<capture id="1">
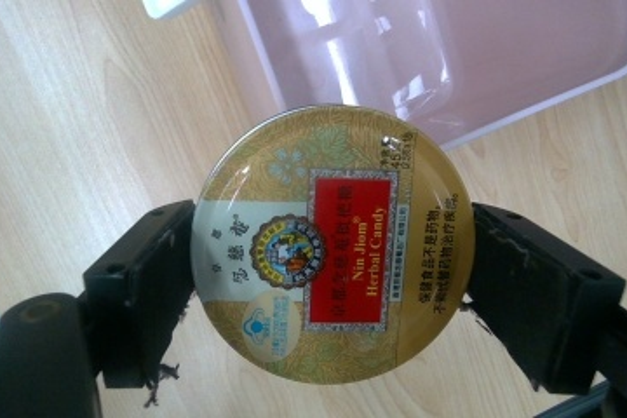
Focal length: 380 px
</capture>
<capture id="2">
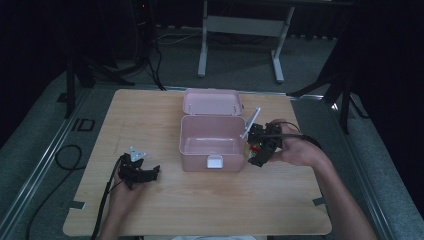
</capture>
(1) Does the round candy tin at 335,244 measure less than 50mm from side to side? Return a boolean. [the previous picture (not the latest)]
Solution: False
